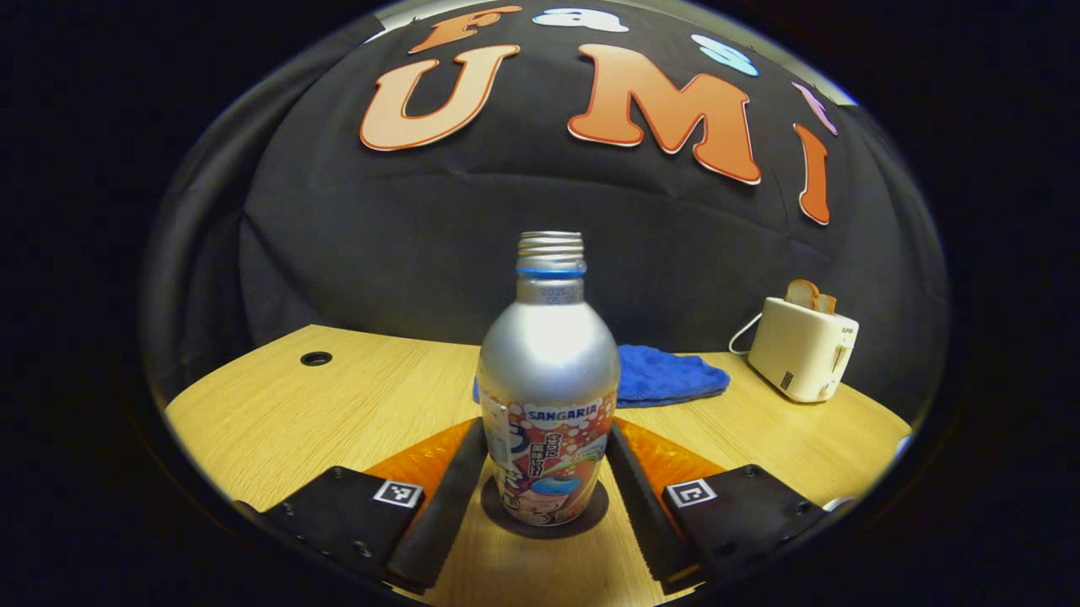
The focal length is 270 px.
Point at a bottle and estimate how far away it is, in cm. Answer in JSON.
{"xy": [549, 352], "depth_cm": 9.2}
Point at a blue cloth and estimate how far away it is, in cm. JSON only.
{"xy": [665, 378], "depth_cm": 30.6}
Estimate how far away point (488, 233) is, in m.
0.365
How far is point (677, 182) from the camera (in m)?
0.339
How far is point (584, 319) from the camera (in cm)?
10.2
